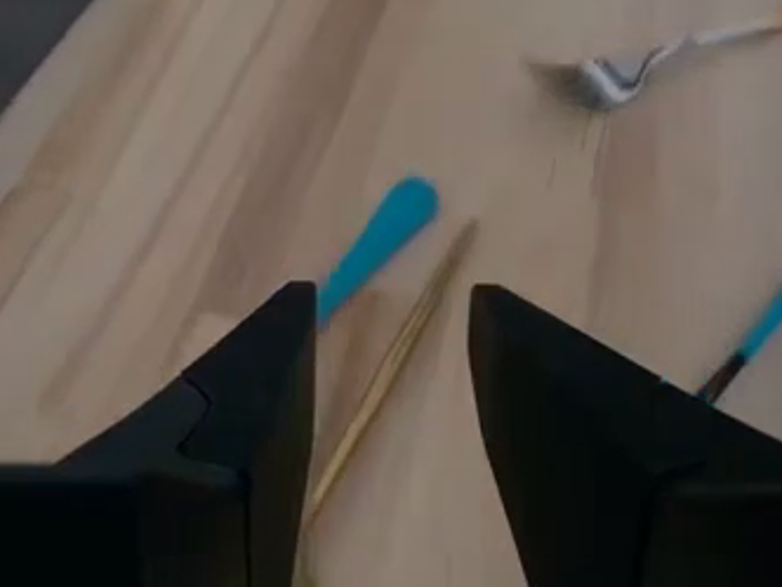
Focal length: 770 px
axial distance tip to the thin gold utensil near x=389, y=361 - 135 mm
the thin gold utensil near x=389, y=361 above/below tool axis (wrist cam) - 91 mm down
